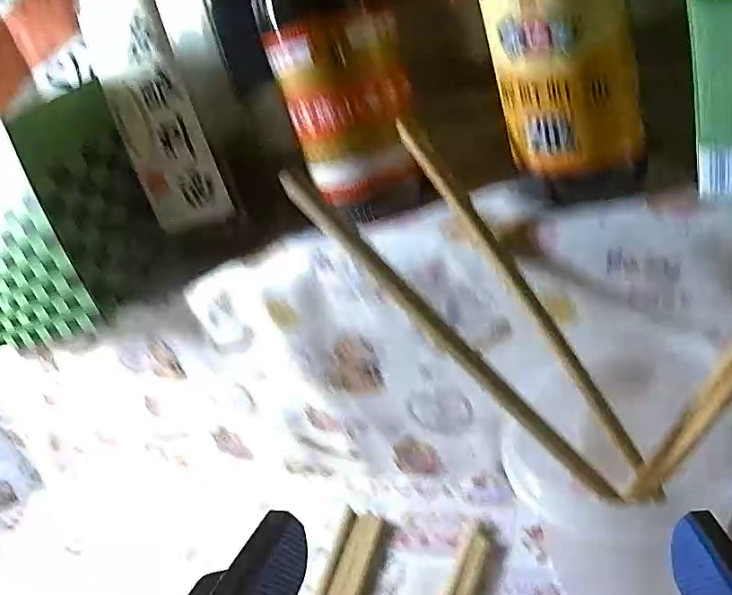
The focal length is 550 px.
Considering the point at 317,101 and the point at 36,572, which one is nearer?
the point at 317,101

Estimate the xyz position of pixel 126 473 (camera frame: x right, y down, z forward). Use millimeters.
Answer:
(-210, 138, 420)

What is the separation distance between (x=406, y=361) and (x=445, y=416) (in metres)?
0.040

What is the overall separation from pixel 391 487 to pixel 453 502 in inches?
1.66

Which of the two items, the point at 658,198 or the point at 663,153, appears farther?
the point at 663,153

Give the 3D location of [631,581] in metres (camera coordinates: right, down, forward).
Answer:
(0.093, 0.104, 0.164)

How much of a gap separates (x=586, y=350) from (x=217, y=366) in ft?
0.679

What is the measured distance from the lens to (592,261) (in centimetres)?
20.6

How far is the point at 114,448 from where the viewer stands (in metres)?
0.418

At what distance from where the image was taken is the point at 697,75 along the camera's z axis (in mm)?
166

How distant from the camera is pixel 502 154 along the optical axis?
0.263 m

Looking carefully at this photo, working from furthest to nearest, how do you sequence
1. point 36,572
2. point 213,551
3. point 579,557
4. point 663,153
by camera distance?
point 36,572, point 213,551, point 663,153, point 579,557

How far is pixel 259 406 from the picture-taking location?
1.070ft

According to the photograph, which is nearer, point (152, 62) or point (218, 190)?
point (152, 62)

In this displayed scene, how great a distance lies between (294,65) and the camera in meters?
0.232

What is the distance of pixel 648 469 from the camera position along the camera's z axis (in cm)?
18.9

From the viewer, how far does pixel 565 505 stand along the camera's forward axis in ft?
0.500

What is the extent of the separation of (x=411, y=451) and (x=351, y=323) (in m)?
0.090

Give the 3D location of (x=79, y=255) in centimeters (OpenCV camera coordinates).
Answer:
(-16.2, -2.8, 27.9)

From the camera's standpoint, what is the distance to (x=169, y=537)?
0.339 metres

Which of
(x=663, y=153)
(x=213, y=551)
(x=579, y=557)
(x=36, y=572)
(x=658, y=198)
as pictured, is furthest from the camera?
(x=36, y=572)

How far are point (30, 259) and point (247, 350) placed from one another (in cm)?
14.7

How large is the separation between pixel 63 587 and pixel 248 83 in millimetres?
362
